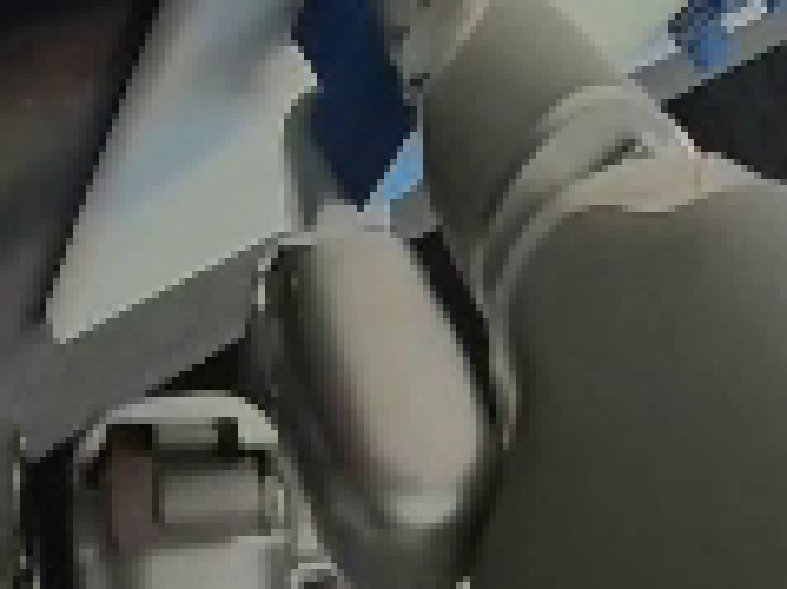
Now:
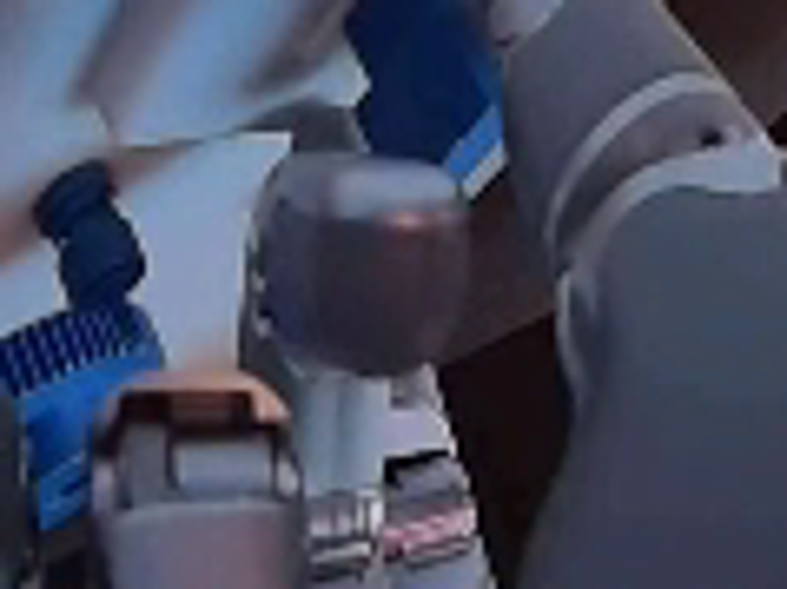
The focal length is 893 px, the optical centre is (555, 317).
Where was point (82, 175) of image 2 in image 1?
out of view
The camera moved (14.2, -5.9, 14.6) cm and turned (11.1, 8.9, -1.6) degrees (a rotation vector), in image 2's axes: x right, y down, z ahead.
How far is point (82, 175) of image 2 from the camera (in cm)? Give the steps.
Match in image 1: out of view, so can't triangulate
Estimated depth ≈ 12.3 cm
